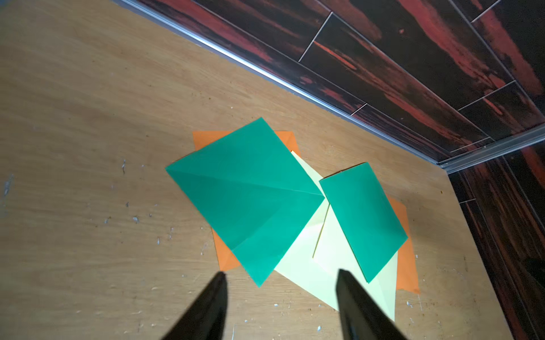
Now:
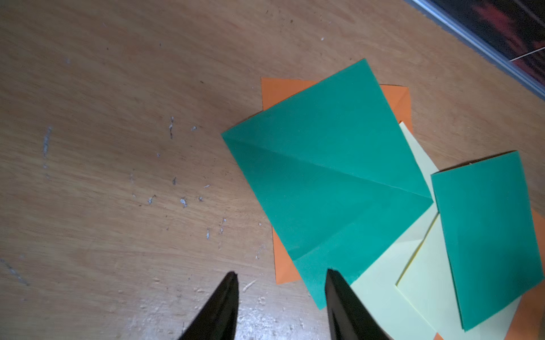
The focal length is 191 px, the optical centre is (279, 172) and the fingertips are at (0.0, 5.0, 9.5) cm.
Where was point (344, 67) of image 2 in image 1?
[249, 122]
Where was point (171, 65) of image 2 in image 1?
[122, 126]
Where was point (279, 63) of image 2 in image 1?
[204, 122]
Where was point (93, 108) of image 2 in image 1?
[55, 158]
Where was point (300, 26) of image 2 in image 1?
[215, 101]
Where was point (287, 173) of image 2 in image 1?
[218, 190]
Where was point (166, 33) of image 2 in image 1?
[118, 107]
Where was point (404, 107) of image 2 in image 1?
[292, 143]
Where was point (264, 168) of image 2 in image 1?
[200, 188]
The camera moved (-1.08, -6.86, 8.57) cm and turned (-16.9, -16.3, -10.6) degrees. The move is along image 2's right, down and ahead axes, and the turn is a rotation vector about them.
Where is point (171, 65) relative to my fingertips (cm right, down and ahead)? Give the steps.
Same point in image 1: (122, 126)
Lens distortion: small
With the camera's turn undone = (122, 126) rotated by (16.9, 16.3, 10.6) degrees = (199, 50)
Parallax in x = 199 - 171 = 28 px
Pixels from centre = 199 - 279 = -80 px
Depth = (focal length · move right - pixels from centre · move ahead) / parallax = (191 · (-1.08) - (-80) · 8.57) / 28 = (-206.28 - (-685.6)) / 28 = 479.32 / 28 = 17.1 cm
Right of the camera ≈ -9.7 cm
Down from the camera ≈ -9.0 cm
Offset = (right, down, depth) - fingertips = (-9.7, -9.0, 17.1) - (0.0, 5.0, 9.5) = (-9.7, -14.0, 7.6) cm
Would the fingertips close on that exact spot? no
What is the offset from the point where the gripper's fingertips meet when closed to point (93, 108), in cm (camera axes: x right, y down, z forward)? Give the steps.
Same point in image 1: (55, 158)
Lens distortion: small
With the camera's turn undone = (55, 158) rotated by (16.9, 16.3, 10.6) degrees = (151, 78)
Parallax in x = 151 - 93 = 58 px
Pixels from centre = 151 - 279 = -128 px
Depth = (focal length · move right - pixels from centre · move ahead) / parallax = (191 · (-1.08) - (-128) · 8.57) / 58 = (-206.28 - (-1096.96)) / 58 = 890.68 / 58 = 15.4 cm
Right of the camera ≈ -15.0 cm
Down from the camera ≈ -4.8 cm
Offset = (right, down, depth) - fingertips = (-15.0, -4.8, 15.4) - (0.0, 5.0, 9.5) = (-15.0, -9.8, 5.9) cm
Would the fingertips close on that exact spot? no
